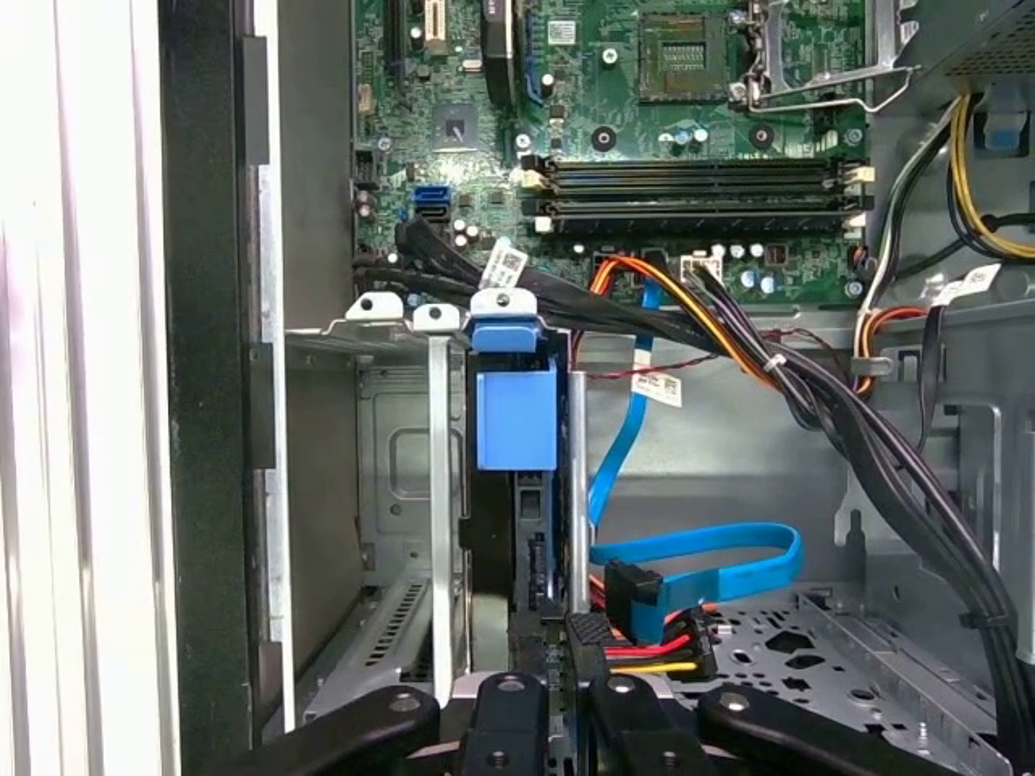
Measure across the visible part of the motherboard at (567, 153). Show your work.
Real size ≈ 24.3 cm
Endpoints: (356, 153), (866, 153)
Size in pixels = 866 − 356 = 510 px
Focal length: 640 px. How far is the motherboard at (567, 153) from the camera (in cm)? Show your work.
Distance = focal length × real size / size in pixels = 640 × 24.3 / 510 = 30.5 cm
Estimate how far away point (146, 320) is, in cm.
33.6
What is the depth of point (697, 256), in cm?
29.1
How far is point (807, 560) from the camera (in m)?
0.33
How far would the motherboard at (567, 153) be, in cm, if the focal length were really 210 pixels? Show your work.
Distance = focal length × real size / size in pixels = 210 × 24.3 / 510 = 10.0 cm
